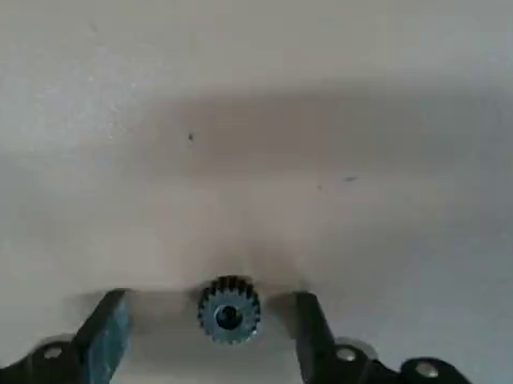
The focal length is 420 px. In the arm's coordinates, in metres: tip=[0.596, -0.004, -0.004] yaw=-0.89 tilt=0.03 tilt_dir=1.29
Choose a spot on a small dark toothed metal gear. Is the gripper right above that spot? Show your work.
Small dark toothed metal gear: at (229, 310)
Spot straight below the gripper: (211, 308)
Error right in the image: about 0.008 m
Error up in the image: about 0.003 m
Image right, in the arm's axes = (cos(yaw), sin(yaw)) = (cos(-0.89), sin(-0.89)) = (0.629, -0.777)
Image up, in the arm's axes = (-sin(yaw), cos(yaw)) = (0.777, 0.629)
Move = error right * image right + error up * image up = 0.008 * (0.629, -0.777) + 0.003 * (0.777, 0.629) = (0.007, -0.004) m
Target = tip + move = (0.596, -0.004) + (0.007, -0.004) = (0.603, -0.008) m
Length of the move = sqrt(0.007^2 + (-0.004)^2) = 0.008 m
Lined up (within 0.02 m)? 0.008 < 0.02, so yes
